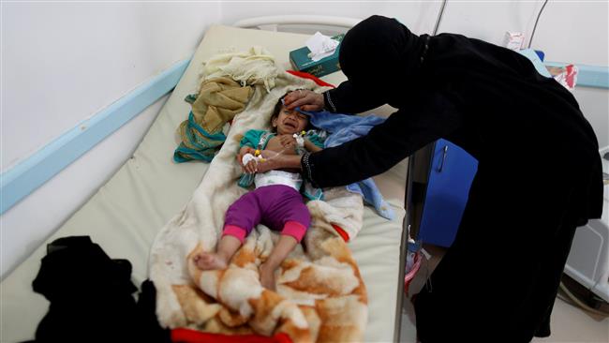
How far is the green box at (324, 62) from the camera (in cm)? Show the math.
Edges: (289, 54), (343, 36)
Real span ≈ 29.5 cm
Span in the image = √((343 − 289)² + (54 − 36)²) = 57 px
Focal length ≈ 420 px
Depth = focal length × real span / span in the image = 420 × 29.5 / 57 = 217.4 cm
